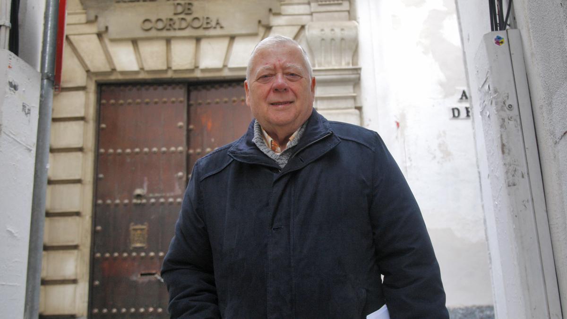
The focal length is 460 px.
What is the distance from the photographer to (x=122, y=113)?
5.51 m

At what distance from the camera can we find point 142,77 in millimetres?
5484

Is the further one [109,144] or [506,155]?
[109,144]

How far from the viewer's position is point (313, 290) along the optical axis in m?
1.53

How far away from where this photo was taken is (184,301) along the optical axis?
1676 mm

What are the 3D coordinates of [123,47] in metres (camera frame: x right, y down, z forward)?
(-1.90, -1.32, 5.50)

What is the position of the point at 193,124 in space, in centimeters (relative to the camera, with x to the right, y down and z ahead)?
(-108, -42, 555)

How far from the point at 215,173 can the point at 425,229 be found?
809mm

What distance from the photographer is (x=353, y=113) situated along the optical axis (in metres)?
5.24

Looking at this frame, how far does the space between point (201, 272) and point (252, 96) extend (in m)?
0.71

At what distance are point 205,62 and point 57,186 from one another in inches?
86.1

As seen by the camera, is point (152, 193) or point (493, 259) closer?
point (493, 259)

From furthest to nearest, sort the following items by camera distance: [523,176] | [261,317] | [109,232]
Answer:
[109,232]
[523,176]
[261,317]

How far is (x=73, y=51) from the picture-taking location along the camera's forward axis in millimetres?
5496

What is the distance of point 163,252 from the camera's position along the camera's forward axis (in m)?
5.16

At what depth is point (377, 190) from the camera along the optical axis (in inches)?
64.1

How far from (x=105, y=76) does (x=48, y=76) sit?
2415 mm

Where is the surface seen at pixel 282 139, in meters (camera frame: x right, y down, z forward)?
(0.00, -0.08, 1.85)

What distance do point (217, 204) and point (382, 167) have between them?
0.63 metres

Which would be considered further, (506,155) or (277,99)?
(506,155)

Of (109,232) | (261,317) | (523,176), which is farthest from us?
(109,232)

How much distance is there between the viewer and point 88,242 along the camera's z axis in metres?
5.13

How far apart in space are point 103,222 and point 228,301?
4.05 metres
